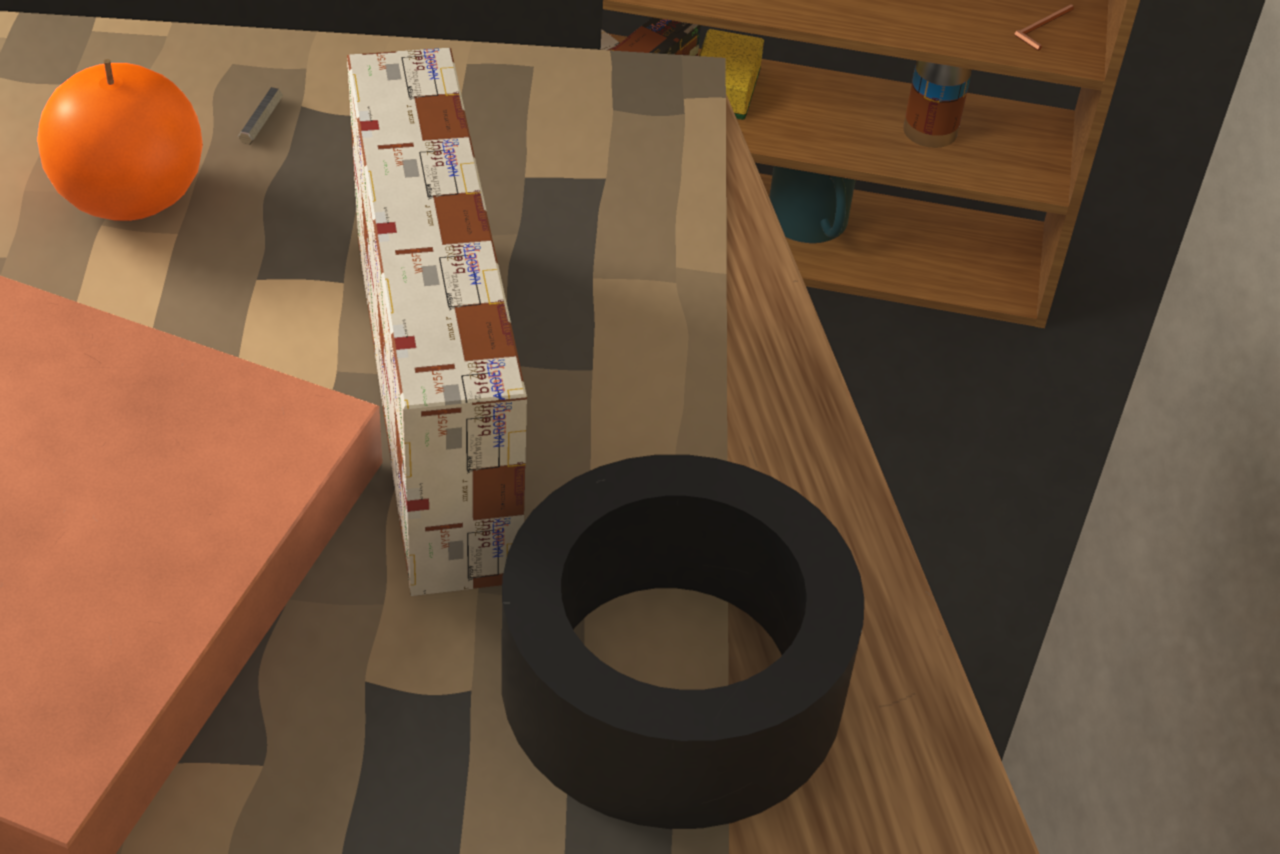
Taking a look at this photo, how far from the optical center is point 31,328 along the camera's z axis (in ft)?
2.254

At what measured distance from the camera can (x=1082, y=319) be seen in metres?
1.976

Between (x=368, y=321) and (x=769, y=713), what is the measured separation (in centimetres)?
25.4

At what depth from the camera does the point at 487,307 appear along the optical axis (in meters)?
0.619

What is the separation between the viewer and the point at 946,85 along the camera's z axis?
1.845 metres

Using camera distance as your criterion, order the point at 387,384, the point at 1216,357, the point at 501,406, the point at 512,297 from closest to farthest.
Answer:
the point at 501,406
the point at 387,384
the point at 512,297
the point at 1216,357

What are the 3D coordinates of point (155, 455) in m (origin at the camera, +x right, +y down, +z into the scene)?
(-0.161, 0.009, 0.650)

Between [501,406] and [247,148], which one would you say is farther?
[247,148]

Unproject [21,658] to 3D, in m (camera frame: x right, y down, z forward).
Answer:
(-0.187, 0.070, 0.591)

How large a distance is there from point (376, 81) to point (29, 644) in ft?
0.764

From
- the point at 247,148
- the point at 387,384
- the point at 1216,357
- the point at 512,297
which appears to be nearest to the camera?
the point at 387,384

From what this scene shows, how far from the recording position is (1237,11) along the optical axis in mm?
2366

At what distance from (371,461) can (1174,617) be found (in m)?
0.562

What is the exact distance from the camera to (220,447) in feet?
2.146

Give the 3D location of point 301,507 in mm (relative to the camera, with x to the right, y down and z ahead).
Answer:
(-110, 26, 638)

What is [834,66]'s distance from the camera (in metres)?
2.243

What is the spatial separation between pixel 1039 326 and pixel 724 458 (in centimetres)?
131.5

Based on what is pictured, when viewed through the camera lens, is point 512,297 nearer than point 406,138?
No

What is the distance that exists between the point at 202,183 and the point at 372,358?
0.123 metres

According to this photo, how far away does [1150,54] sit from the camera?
7.529 ft

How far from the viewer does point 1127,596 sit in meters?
1.134

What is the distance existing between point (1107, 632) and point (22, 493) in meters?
0.724

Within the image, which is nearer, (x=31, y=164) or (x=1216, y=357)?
(x=31, y=164)
